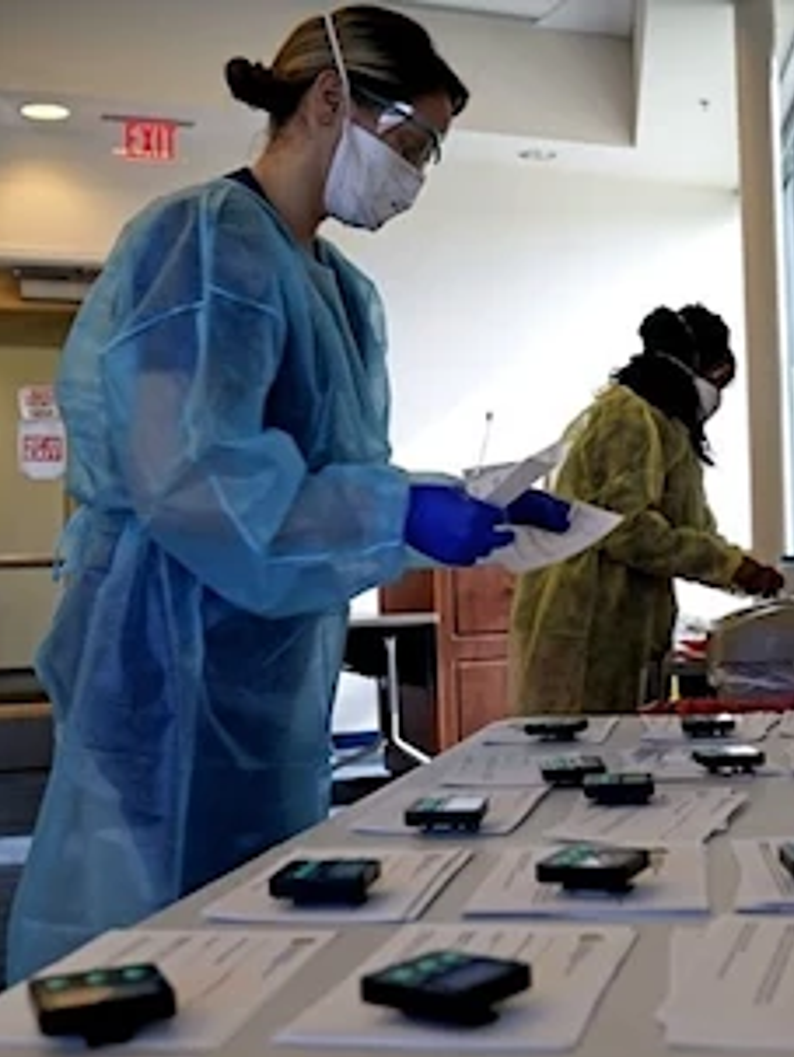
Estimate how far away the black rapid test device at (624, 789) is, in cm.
118.5
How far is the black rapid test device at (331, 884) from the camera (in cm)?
86.2
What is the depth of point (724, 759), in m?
1.34
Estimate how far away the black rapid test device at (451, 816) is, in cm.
108.5
